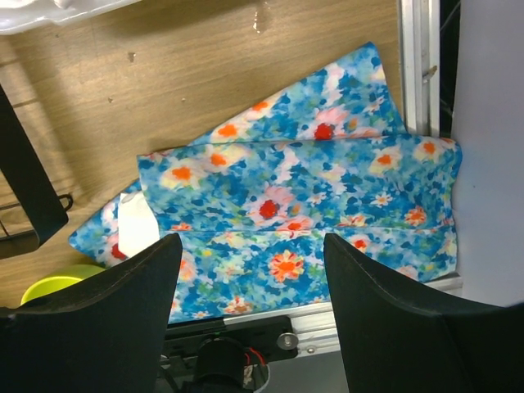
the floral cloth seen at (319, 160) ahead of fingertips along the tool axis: 15.1 cm
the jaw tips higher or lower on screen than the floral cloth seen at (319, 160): lower
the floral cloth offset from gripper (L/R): 6.2 cm to the right
